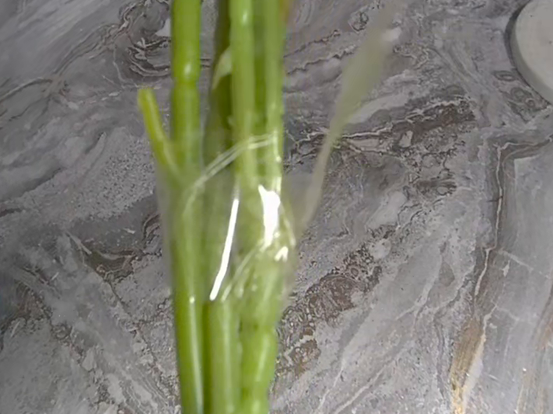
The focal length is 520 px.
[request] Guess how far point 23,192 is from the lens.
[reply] around 0.336 m
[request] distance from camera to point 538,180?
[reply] around 0.405 m
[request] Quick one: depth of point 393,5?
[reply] around 0.464 m
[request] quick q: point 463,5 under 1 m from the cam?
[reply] yes
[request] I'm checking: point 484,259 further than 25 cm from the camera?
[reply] yes
